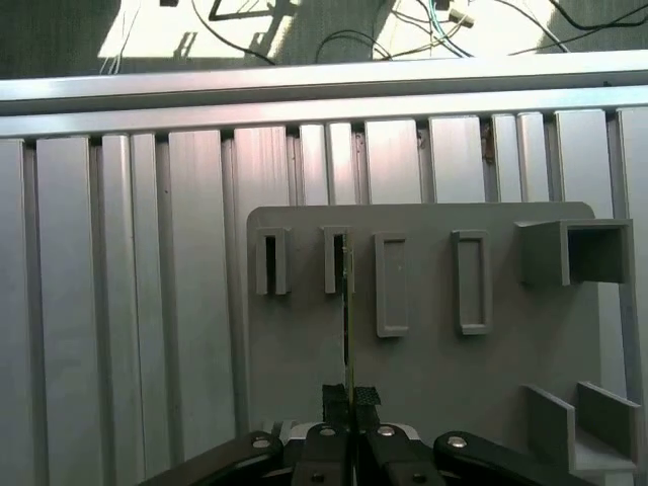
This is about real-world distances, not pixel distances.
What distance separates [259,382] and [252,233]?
86mm

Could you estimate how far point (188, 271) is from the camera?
0.240m

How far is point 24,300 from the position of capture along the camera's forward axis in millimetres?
237

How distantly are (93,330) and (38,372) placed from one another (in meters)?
0.041

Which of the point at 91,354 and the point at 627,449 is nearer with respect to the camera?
the point at 627,449

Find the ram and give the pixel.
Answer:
(346, 324)

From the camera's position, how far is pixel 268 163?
243mm

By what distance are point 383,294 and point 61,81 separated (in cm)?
23.1

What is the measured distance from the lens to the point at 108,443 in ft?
0.773

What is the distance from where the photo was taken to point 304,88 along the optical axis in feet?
0.801

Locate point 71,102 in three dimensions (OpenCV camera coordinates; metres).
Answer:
(-0.152, -0.089, 0.241)

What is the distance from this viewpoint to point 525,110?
247 mm

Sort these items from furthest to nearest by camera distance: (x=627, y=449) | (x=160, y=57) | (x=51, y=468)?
(x=160, y=57) > (x=51, y=468) > (x=627, y=449)

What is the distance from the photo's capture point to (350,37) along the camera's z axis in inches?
43.20

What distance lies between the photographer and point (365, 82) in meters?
0.244

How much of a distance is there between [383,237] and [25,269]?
0.213 meters

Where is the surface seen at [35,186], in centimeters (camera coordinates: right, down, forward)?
(-17.6, -3.8, 24.4)

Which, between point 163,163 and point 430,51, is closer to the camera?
point 163,163
